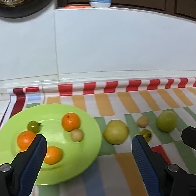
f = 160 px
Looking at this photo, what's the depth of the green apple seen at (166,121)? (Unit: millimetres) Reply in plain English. The green apple seen at (166,121) lies at roughly 317 mm from the camera.
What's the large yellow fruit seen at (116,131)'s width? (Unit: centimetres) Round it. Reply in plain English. Side to side, the width of the large yellow fruit seen at (116,131) is about 5 cm.
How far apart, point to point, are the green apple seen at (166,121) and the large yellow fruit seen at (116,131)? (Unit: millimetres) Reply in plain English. The direct distance between the green apple seen at (166,121) and the large yellow fruit seen at (116,131) works out to 127 mm.
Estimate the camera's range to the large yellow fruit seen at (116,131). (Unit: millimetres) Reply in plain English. The camera sees the large yellow fruit seen at (116,131) at a depth of 288 mm.
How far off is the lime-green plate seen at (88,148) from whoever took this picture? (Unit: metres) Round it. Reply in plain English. Relative to the camera, the lime-green plate seen at (88,148) sits at a depth of 0.28 m.
